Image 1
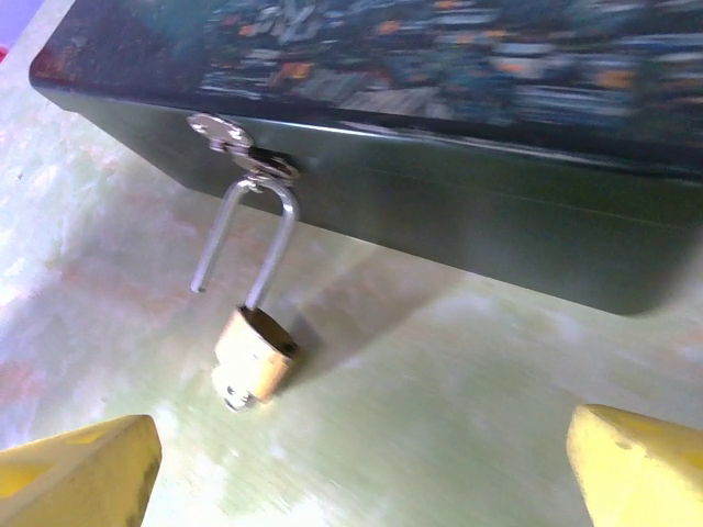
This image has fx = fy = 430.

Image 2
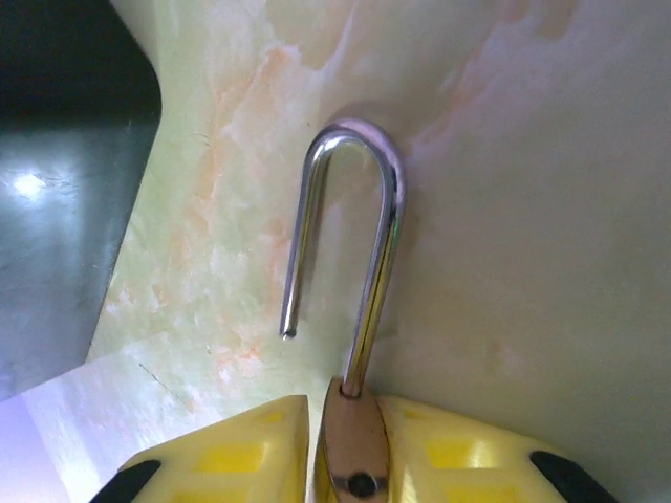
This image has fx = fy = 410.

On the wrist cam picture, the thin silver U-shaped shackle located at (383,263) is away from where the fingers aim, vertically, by 1.5 inches up.
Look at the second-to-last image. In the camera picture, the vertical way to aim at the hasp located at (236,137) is up.
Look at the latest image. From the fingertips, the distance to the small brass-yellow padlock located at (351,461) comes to 0.8 inches.
